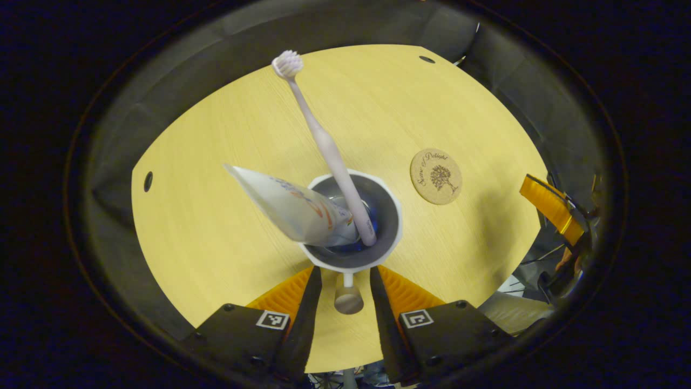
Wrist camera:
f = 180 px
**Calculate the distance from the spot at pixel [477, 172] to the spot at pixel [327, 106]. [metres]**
0.330 metres

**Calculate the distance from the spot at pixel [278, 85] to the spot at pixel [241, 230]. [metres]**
0.370 metres

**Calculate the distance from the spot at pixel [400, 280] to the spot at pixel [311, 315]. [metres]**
0.071 metres

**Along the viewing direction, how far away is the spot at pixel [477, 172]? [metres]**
0.265 metres

